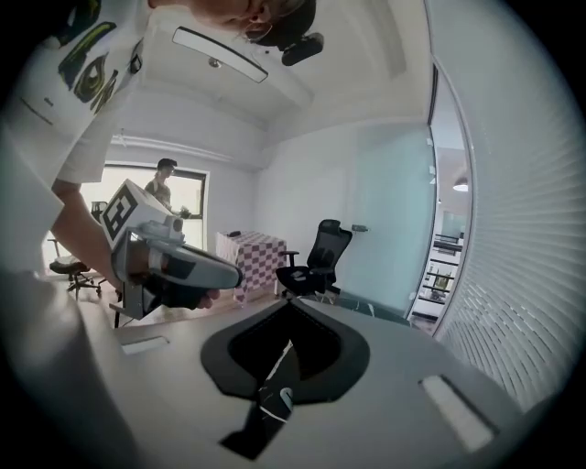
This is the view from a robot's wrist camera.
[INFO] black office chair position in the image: 317,257
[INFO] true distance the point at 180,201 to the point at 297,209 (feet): 7.8
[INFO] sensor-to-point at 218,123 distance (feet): 7.0
